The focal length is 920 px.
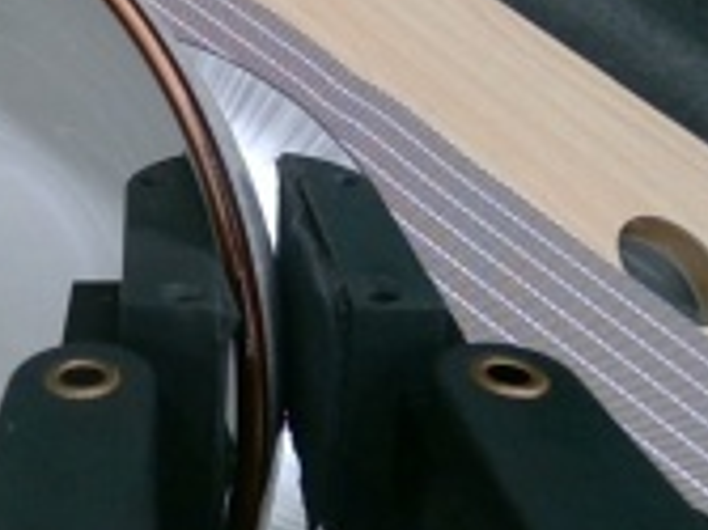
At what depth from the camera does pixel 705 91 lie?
1682mm

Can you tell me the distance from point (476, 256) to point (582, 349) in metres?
0.048

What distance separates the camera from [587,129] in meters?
0.426

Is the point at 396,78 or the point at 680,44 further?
the point at 680,44

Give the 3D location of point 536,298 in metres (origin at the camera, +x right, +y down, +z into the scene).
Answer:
(0.064, 0.011, 0.360)

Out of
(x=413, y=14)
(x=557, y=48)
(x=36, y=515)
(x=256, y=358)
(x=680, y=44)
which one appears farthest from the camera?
(x=680, y=44)

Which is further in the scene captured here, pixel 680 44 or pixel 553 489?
pixel 680 44

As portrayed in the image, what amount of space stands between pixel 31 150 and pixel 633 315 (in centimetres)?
29.7

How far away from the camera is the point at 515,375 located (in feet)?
0.230

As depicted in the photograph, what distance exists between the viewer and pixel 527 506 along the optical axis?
5.8cm

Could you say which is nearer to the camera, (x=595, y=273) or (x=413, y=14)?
(x=595, y=273)

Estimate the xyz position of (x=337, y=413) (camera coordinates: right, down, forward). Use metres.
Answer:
(-0.002, 0.011, 0.068)

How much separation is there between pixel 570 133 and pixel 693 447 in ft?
0.448

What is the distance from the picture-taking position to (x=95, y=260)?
4.96 inches

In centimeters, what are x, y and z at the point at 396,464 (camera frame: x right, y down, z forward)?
(0.3, 1.4, 7.1)

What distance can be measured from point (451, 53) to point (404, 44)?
23 millimetres

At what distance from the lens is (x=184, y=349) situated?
0.222 feet

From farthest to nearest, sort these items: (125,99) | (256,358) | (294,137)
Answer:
(294,137), (125,99), (256,358)

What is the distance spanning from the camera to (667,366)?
37.1 cm

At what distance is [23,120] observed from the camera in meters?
0.118

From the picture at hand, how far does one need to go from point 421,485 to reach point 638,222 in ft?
1.185

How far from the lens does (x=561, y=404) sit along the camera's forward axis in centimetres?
6.8
